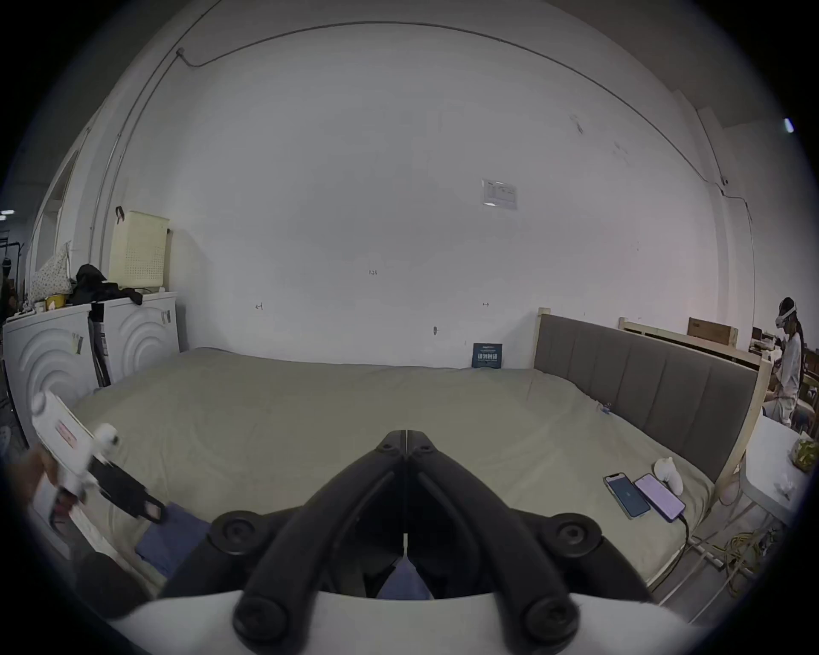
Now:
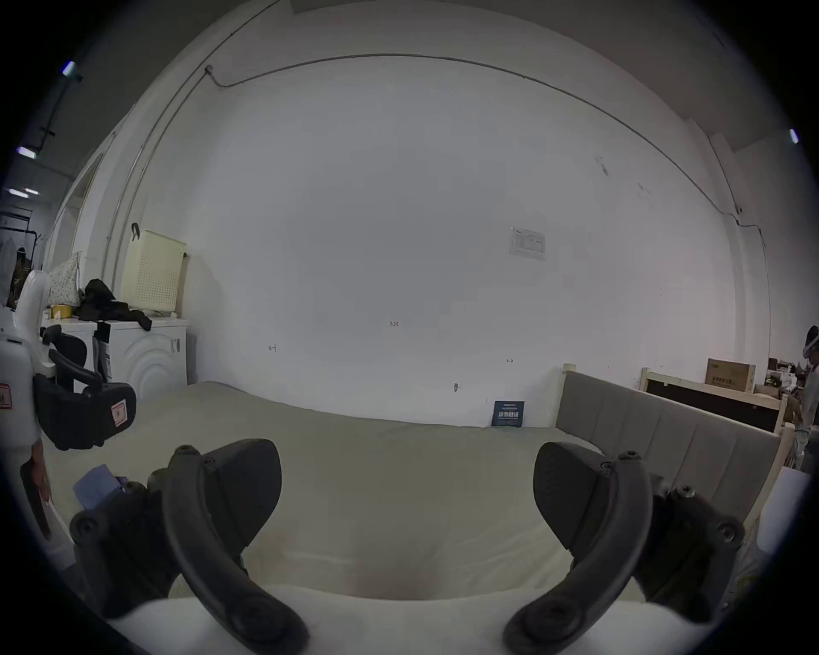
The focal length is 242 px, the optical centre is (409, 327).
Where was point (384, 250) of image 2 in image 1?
[360, 204]
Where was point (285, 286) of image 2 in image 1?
[268, 246]
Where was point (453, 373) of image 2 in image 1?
[431, 317]
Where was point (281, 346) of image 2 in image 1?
[267, 304]
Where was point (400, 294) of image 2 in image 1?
[377, 245]
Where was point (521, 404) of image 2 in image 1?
[499, 347]
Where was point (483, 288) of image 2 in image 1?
[456, 236]
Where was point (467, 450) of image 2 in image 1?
[447, 385]
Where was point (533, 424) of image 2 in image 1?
[512, 365]
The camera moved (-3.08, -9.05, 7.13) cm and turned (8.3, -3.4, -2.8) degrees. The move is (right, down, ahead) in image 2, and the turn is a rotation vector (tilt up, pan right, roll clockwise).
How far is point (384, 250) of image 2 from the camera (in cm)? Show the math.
Same point in image 1: (360, 204)
Lens distortion: too large to triangulate
Depth by eye ≈ 116.1 cm
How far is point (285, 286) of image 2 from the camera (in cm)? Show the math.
Same point in image 1: (268, 246)
Lens distortion: too large to triangulate
Depth by eye ≈ 115.8 cm
